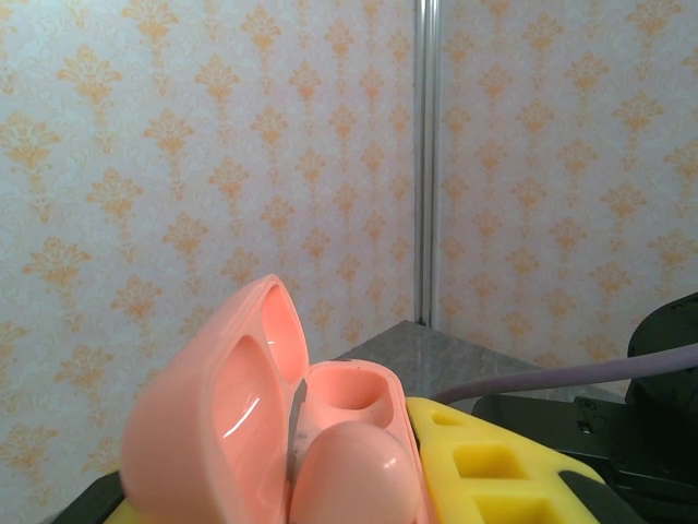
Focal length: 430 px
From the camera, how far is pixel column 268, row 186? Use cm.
61.3
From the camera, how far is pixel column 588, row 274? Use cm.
69.0
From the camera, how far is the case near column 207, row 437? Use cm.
5.5
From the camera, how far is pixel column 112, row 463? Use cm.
52.6
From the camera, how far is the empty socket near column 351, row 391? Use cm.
9.2
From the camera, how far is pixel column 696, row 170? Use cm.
56.2
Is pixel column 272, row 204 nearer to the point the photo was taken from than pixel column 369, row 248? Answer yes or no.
Yes
